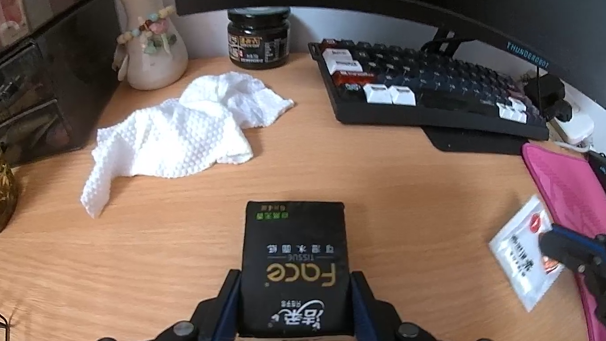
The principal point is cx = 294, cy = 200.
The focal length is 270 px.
Input: Please state where the dark jar is relative to the camera as three numbers (x, y, z) in millimetres, using axes x right, y down, z forward.
Output: (-34, -161, 228)
Input: Roughly where is the black tissue pack relative to the camera, in millimetres? Use x right, y down, z forward for the axes and give x, y, z.
Output: (0, 21, 112)
Input: What is the camera-relative position of the vase, in millimetres, with the axes x right, y down, z forward?
Output: (-134, -151, 193)
